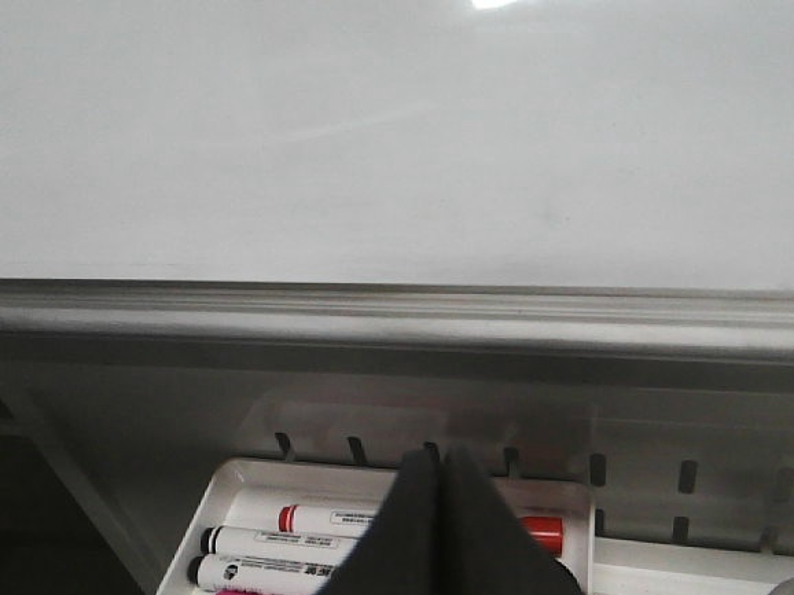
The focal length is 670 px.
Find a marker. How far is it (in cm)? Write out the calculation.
Location: (276, 577)
Opposite edges: (259, 593), (262, 559)
Size in pixels = √((262 - 259)² + (593 - 559)²) = 34 px
True size ≈ 1.6 cm
Distance from the camera = focal length · true size / size in pixels = 670 · 1.6 / 34 = 31.5 cm
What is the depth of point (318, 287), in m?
0.236
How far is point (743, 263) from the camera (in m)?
0.210
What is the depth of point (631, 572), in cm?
32.5
